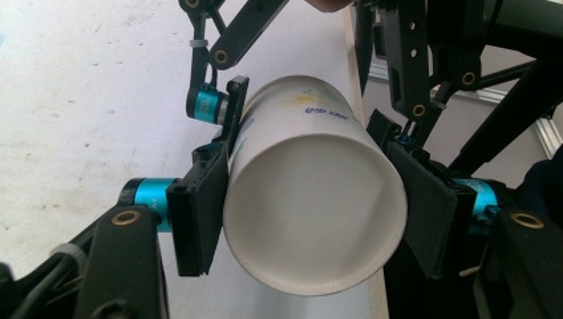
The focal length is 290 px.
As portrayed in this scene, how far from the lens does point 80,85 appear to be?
229mm

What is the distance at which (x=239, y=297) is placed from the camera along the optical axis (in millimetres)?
166

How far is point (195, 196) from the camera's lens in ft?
0.24

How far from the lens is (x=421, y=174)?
0.280ft

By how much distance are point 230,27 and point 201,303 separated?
0.473ft

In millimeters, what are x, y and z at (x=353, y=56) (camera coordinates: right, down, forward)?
(73, -105, 293)

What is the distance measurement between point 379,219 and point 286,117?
0.04 meters

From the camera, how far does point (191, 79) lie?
12.1cm

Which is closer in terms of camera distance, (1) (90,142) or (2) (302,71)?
(1) (90,142)

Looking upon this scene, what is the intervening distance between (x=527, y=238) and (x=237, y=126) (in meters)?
0.10

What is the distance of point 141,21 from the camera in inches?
10.91

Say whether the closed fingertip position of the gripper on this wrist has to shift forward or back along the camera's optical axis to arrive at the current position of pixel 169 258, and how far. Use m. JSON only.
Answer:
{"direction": "forward", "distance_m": 0.058}

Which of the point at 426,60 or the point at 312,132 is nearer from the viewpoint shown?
the point at 312,132

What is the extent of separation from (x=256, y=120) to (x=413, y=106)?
0.07m

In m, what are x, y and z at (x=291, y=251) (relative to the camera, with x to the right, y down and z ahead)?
(0.003, 0.028, 0.089)

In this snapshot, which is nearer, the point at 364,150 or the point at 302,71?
the point at 364,150

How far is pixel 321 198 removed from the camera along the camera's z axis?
0.277 ft

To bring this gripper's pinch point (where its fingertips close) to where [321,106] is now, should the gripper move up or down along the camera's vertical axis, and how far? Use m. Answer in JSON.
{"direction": "up", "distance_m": 0.024}

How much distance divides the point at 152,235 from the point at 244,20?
0.275 ft

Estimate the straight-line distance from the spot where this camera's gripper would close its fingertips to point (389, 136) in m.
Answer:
0.05

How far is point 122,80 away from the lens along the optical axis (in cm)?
23.7

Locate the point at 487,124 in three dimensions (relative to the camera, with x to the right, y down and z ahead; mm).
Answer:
(298, -50, 413)

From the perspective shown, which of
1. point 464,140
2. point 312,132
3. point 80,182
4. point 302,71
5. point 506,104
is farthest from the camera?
point 464,140

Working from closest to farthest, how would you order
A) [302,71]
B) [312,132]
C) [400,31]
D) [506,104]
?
[312,132] < [400,31] < [302,71] < [506,104]

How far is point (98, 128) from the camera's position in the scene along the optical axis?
211 millimetres

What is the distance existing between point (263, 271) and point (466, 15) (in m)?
0.12

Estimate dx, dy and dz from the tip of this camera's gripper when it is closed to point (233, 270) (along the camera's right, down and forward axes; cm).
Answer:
(-3.9, 5.9, 5.9)
